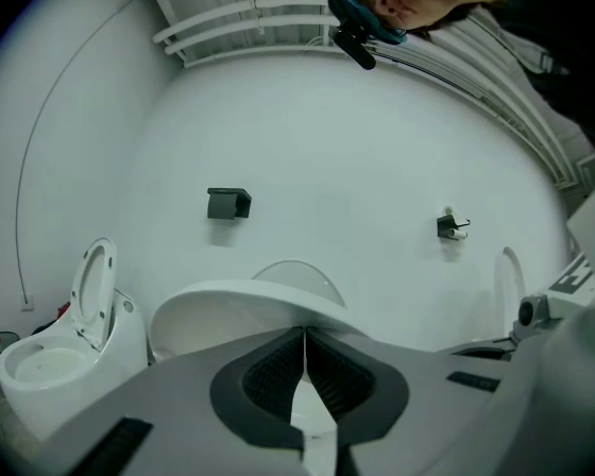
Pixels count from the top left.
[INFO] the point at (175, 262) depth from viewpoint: 0.707 metres
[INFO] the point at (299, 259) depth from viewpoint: 0.681 metres
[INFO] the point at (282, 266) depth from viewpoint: 0.432 metres
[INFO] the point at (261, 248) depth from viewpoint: 0.698 metres
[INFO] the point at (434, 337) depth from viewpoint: 0.587 metres
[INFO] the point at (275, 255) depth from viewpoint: 0.690 metres
